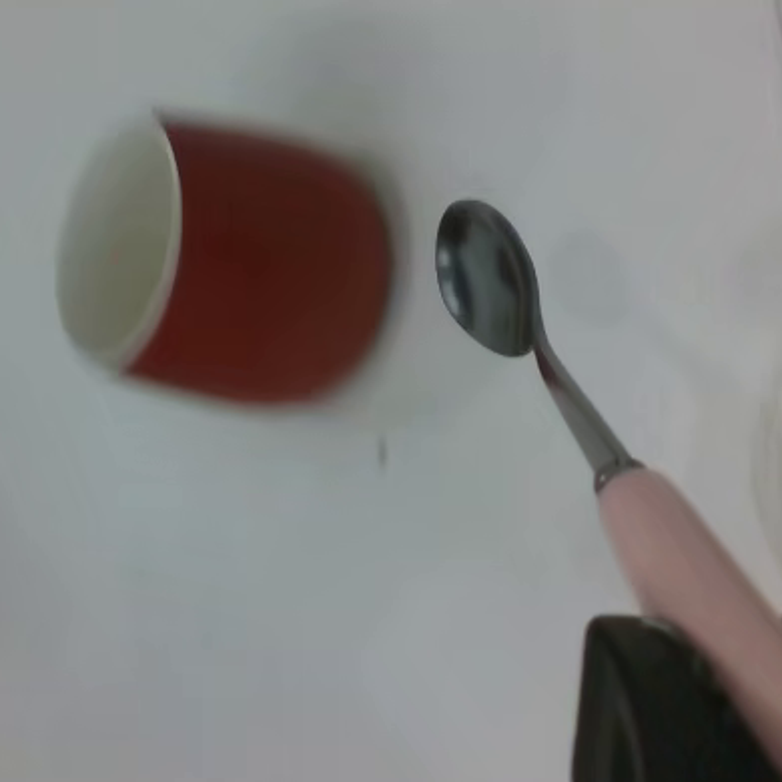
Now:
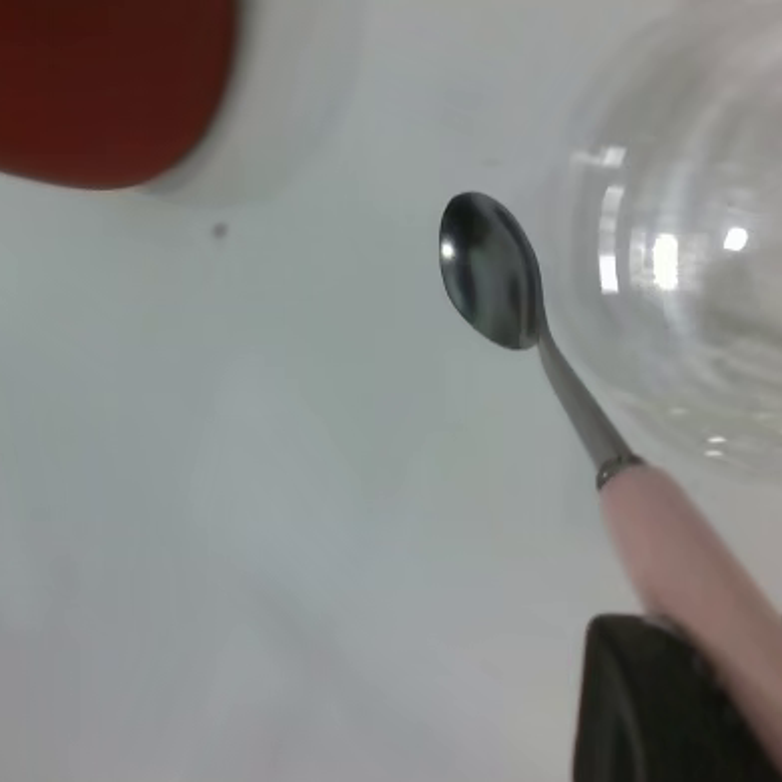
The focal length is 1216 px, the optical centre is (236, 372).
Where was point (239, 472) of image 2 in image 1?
[411, 666]
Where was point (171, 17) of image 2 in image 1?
[345, 264]
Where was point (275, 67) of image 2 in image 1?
[433, 305]
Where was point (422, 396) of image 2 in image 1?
[606, 598]
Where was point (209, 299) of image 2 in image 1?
[370, 506]
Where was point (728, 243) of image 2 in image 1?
out of view
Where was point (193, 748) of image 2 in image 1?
out of view
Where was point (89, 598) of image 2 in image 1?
out of view
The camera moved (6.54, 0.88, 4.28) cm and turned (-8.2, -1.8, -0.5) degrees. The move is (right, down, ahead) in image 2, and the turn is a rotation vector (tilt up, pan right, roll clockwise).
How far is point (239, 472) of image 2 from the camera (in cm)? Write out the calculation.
In image 1: (411, 666)
Lens distortion: small
Corrected for the turn = (411, 666) rotated by (8.2, 1.8, 0.5) degrees = (444, 489)
Disparity in x = 444 - 239 = 205 px
Pixels from centre = 444 - 236 = 208 px
Depth = (focal length · move right - pixels from centre · move ahead) / disparity = (1216 · 6.54 - 208 · 4.28) / 205 = (7952.64 - 890.24) / 205 = 7062.4 / 205 = 34.5 cm
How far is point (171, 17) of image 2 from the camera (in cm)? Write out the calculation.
In image 1: (345, 264)
Lens distortion: small
Corrected for the turn = (345, 264) rotated by (8.2, 1.8, 0.5) degrees = (388, 86)
Disparity in x = 388 - 171 = 217 px
Pixels from centre = 388 - 236 = 152 px
Depth = (focal length · move right - pixels from centre · move ahead) / disparity = (1216 · 6.54 - 152 · 4.28) / 217 = (7952.64 - 650.56) / 217 = 7302.08 / 217 = 33.7 cm
